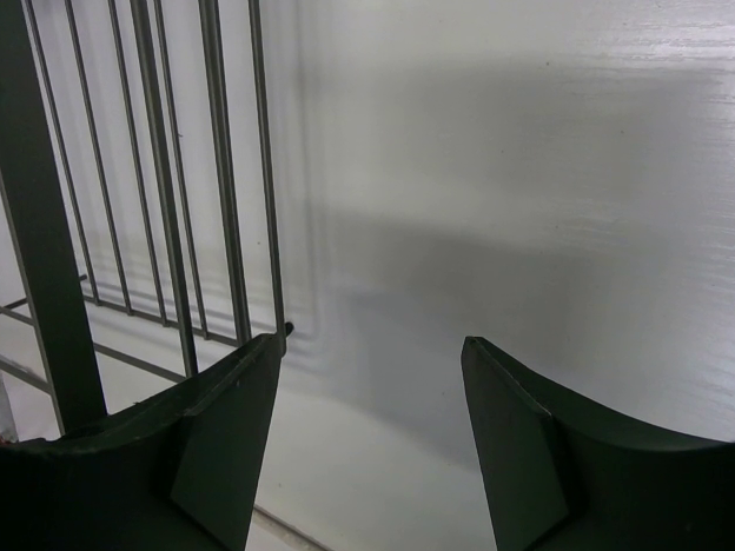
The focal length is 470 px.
the point at <684, 538> distance to camera	49 mm
the point at <145, 386> camera distance	298 mm
nearest to cam (the point at <669, 240>|the point at <411, 407>)	The point at <669, 240>
the point at <443, 471> distance from viewpoint	191 mm
shallower of the point at <392, 143> and the point at <624, 97>	The point at <624, 97>
the point at <443, 471> / the point at <392, 143> distance	133 mm
